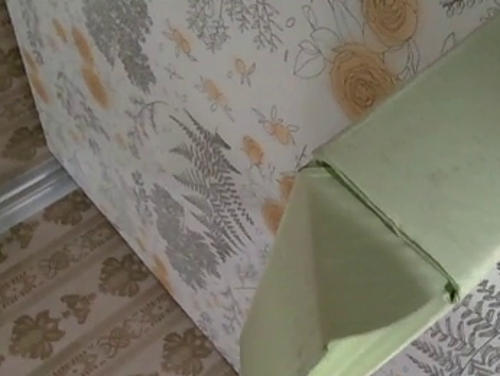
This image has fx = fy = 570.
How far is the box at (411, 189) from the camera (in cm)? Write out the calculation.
Actual size ≈ 4.0 cm
Endpoints: (354, 125), (484, 272)
Apparent size = √((484 - 354)² + (272 - 125)²) = 196 px
Distance = focal length · actual size / apparent size = 570 · 4.0 / 196 = 11.6 cm
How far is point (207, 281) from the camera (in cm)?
57.0
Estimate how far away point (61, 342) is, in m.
0.739
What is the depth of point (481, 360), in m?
0.293
